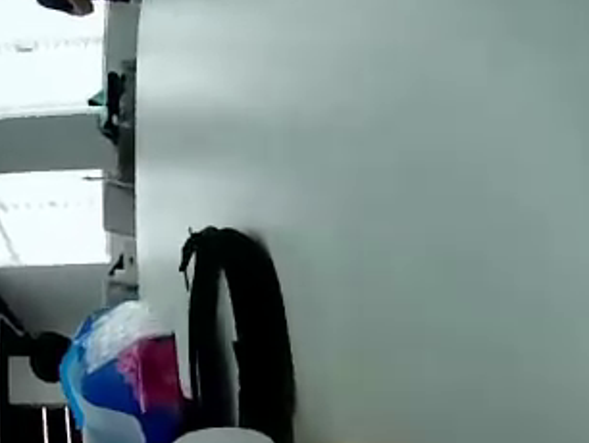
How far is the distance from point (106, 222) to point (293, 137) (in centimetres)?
242.3

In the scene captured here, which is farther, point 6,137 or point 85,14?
point 6,137

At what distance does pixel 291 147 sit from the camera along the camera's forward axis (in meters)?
0.142

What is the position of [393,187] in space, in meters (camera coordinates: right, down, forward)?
(0.022, -0.008, 0.090)

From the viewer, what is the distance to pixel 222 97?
0.755ft

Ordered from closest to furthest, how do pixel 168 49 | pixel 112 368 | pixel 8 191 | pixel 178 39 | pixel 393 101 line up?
pixel 393 101, pixel 112 368, pixel 178 39, pixel 168 49, pixel 8 191

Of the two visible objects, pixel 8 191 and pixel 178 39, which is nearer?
pixel 178 39

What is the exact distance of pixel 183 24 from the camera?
1.287ft

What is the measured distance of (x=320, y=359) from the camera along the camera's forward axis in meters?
0.118

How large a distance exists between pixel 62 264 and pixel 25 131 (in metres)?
2.362

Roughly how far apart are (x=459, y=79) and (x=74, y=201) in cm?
389.0

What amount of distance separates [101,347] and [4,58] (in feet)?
8.344

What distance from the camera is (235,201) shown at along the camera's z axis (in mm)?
201

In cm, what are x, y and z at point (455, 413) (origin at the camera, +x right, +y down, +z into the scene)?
(3.2, 3.5, 6.8)

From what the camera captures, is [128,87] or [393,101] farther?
[128,87]

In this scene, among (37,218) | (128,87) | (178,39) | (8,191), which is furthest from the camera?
(37,218)

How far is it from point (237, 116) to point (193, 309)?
0.115 meters

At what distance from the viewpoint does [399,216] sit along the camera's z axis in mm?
88

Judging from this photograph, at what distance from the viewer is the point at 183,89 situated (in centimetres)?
36.4

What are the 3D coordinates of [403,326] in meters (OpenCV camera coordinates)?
(0.024, 0.022, 0.085)

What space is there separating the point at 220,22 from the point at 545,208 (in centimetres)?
23.8

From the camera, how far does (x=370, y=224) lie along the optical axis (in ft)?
0.324

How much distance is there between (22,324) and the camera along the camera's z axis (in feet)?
17.949
